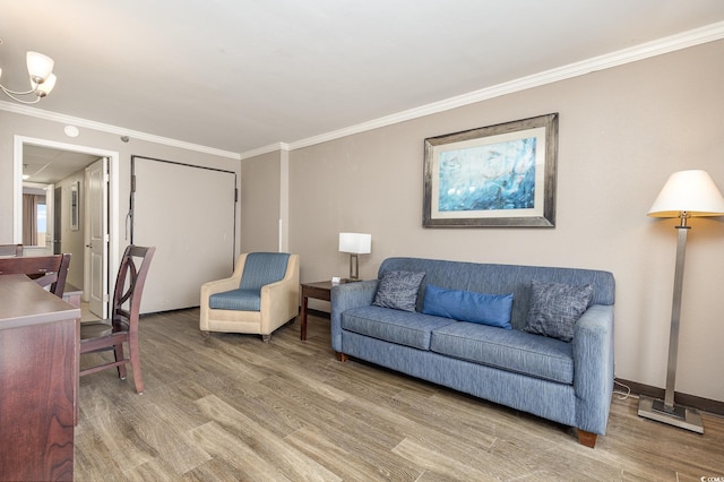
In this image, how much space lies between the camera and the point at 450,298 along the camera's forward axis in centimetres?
275

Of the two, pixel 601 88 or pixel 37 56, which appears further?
pixel 601 88

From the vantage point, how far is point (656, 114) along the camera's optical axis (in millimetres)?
2314

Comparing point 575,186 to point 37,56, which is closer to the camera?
point 37,56

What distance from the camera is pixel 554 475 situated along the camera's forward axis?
5.22 feet

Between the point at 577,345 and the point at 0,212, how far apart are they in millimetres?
5069

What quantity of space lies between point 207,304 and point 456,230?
2.59 metres

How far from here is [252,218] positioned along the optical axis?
5207mm

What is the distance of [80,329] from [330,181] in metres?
2.86

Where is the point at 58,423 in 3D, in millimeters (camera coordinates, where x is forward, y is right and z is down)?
(925, -818, 492)

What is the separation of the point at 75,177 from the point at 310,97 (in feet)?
17.5

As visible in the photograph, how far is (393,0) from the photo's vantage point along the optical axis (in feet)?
6.30

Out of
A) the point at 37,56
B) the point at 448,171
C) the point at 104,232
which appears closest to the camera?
the point at 37,56

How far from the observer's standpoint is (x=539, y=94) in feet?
9.11

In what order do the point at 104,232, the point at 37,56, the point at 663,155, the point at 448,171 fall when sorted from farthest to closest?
the point at 104,232 → the point at 448,171 → the point at 663,155 → the point at 37,56

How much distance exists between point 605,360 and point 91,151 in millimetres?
5257

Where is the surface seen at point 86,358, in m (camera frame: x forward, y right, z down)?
(3.00, -2.40, 1.02)

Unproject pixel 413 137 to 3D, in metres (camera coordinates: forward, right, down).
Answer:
(3.54, 0.53, -1.07)

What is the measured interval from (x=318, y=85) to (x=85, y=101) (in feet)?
7.69

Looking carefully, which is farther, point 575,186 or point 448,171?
point 448,171

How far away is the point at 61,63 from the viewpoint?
261cm

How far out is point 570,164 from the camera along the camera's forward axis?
2635 millimetres

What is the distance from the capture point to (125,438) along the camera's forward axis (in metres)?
1.83
